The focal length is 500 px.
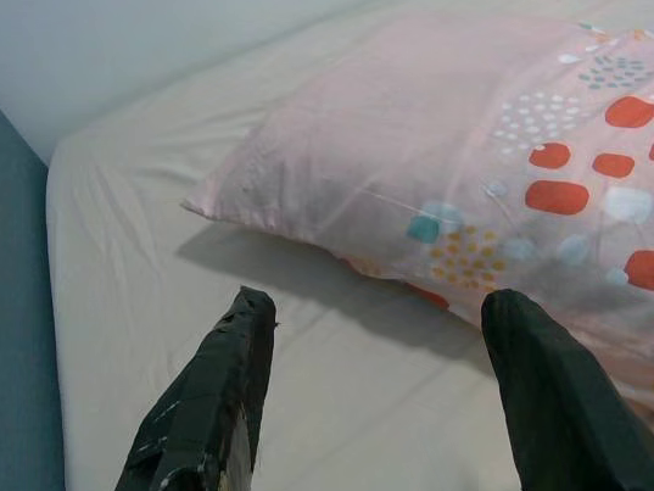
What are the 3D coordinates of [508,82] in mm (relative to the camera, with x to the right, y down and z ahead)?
(148, -133, 412)

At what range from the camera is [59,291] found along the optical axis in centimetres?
63.7

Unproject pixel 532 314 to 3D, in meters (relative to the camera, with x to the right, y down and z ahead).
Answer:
(0.038, 0.013, 0.092)

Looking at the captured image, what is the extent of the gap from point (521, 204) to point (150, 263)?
1.518ft

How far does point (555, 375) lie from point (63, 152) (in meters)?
0.938

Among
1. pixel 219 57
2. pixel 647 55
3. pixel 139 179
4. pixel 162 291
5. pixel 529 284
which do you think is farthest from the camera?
pixel 219 57

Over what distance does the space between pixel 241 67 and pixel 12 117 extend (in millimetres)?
400

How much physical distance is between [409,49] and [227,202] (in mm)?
241

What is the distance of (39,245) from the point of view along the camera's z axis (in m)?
0.717

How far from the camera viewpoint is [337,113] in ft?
1.528

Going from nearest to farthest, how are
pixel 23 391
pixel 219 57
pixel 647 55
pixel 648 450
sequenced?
pixel 648 450
pixel 647 55
pixel 23 391
pixel 219 57

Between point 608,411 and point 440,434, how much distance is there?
1.190 ft

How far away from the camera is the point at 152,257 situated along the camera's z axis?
0.640m

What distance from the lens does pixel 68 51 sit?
0.841m

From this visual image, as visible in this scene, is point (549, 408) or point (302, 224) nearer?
point (549, 408)

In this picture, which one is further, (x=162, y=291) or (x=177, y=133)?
(x=177, y=133)

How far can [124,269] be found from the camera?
63.7cm

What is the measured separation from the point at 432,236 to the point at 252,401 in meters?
0.321

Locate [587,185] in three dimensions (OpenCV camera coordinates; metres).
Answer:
(0.174, -0.040, 0.334)

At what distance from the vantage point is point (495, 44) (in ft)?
1.529

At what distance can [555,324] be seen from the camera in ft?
0.290

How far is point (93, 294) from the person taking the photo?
0.619m
